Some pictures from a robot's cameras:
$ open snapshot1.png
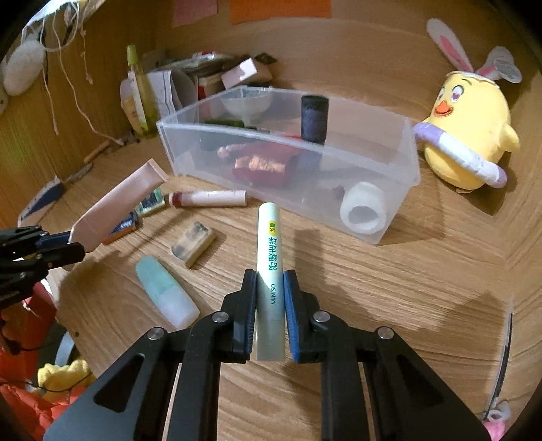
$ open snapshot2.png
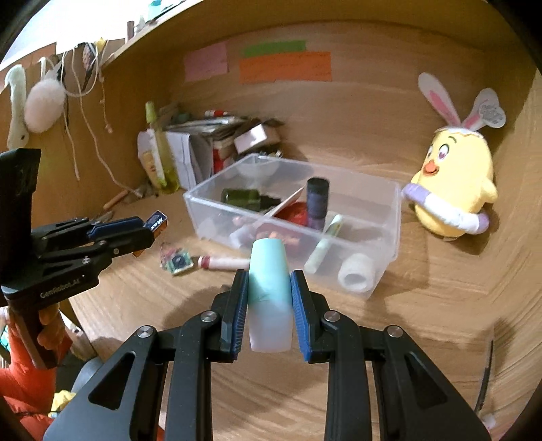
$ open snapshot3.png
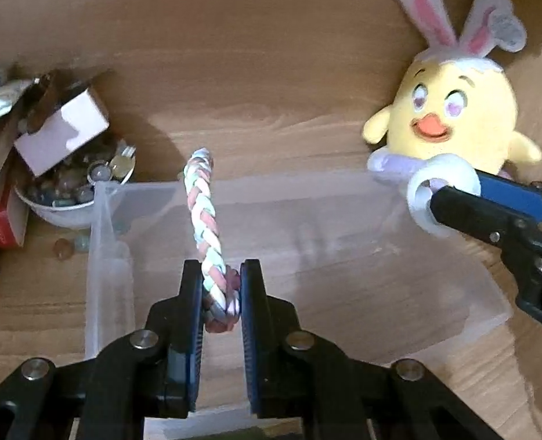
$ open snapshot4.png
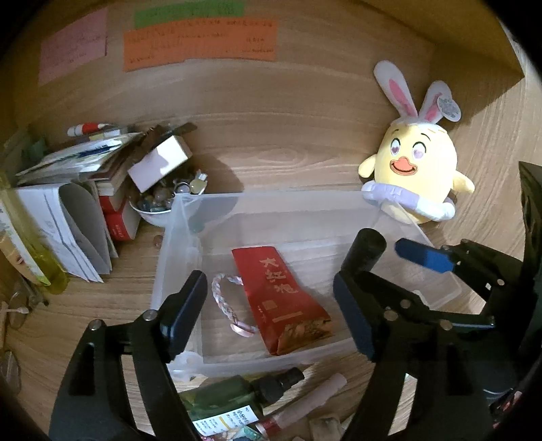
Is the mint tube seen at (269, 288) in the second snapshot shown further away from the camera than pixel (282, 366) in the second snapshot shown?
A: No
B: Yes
A
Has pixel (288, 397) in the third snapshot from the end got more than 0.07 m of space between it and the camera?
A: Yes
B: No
A
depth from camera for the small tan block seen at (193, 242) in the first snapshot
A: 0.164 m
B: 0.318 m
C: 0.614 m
A
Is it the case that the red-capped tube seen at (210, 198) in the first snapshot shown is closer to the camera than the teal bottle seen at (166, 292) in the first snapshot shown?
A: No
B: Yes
A
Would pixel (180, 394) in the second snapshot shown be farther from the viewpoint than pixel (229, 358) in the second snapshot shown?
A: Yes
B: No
B
